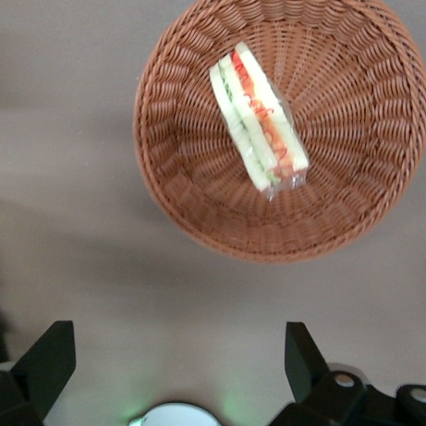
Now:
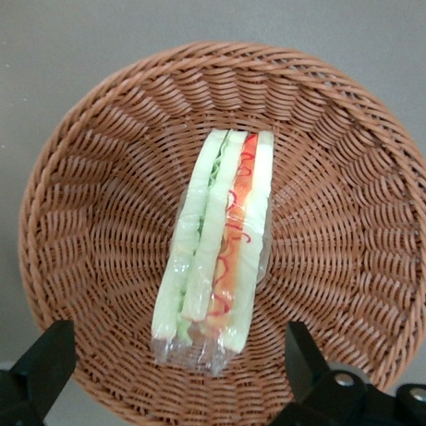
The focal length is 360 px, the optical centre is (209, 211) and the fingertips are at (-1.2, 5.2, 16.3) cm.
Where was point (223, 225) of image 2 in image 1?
[254, 114]
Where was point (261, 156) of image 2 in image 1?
[247, 61]
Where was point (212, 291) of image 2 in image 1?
[272, 149]
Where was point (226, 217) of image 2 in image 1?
[253, 109]
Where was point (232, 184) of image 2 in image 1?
[242, 90]
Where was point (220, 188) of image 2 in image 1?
[238, 98]
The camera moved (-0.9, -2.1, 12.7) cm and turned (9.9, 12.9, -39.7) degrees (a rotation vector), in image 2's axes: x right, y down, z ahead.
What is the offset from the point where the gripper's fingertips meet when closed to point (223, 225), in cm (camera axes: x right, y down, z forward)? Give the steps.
Match in image 1: (254, 114)
Lens distortion: small
Without the rotation = (254, 114) rotated by (-9.9, -12.9, 39.7) degrees = (208, 197)
Shift in y = 197 − 225 = -28 px
Pixels from centre = 197 − 211 = -14 px
Depth = (focal length × move down − pixels from centre × move ahead) / shift = (360 × (-2.1) − (-14) × 12.7) / (-28) = (-756 − (-177.8)) / (-28) = -578.2 / (-28) = 20.7 cm
Right of the camera = (x − centre x) × depth / focal length = (223 − 209) × 20.7 / 360 = 0.8 cm
Down from the camera = (y − centre y) × depth / focal length = (225 − 211) × 20.7 / 360 = 0.8 cm
From the fingertips = (right, down, depth) − fingertips = (0.8, 0.8, 20.7) − (-1.2, 5.2, 16.3) = (2.0, -4.4, 4.4) cm
Between the fingers? no
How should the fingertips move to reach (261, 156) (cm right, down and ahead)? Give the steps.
Match in image 1: (247, 61)
Lens distortion: small
Without the rotation = (247, 61) rotated by (-9.9, -12.9, 39.7) degrees = (233, 156)
Shift in x = 233 − 261 = -28 px
Pixels from centre = 233 − 209 = 24 px
Depth = (focal length × move right − pixels from centre × move ahead) / shift = (360 × (-0.9) − 24 × 12.7) / (-28) = (-324 − 304.8) / (-28) = -628.8 / (-28) = 22.5 cm
Right of the camera = (x − centre x) × depth / focal length = (261 − 209) × 22.5 / 360 = 3.2 cm
Down from the camera = (y − centre y) × depth / focal length = (156 − 211) × 22.5 / 360 = -3.4 cm
From the fingertips = (right, down, depth) − fingertips = (3.2, -3.4, 22.5) − (-1.2, 5.2, 16.3) = (4.4, -8.6, 6.2) cm
Between the fingers? no
